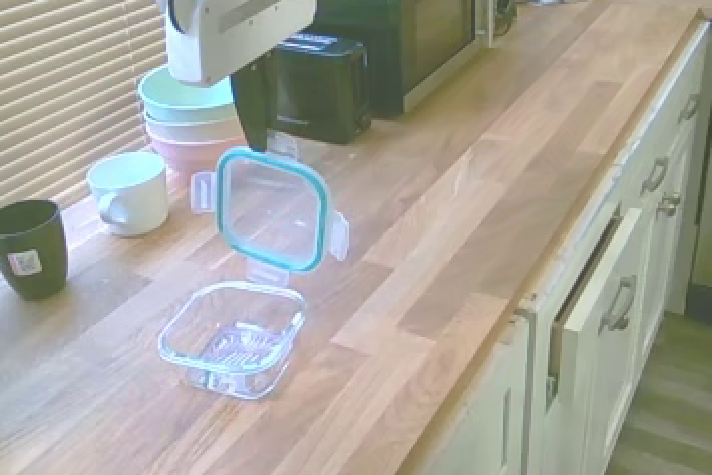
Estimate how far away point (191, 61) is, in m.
0.636
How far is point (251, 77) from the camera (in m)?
0.718
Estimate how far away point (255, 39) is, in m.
0.701
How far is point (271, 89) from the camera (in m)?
0.753
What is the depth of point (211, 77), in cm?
65.1
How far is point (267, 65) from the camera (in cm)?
74.0
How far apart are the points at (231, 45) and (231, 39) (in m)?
0.005
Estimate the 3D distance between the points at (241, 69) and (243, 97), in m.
0.034
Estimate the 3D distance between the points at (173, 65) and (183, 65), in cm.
1.0
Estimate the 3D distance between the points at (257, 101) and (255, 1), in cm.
9.4
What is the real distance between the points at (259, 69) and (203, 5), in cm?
11.4
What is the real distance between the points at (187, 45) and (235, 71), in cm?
9.0
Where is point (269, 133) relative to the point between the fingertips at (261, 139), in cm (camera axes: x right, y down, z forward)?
0.8, -0.6, -0.6
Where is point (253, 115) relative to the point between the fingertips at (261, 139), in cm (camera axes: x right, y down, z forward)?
-0.4, -2.2, -2.8
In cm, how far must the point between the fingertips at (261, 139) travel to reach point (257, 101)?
5.2
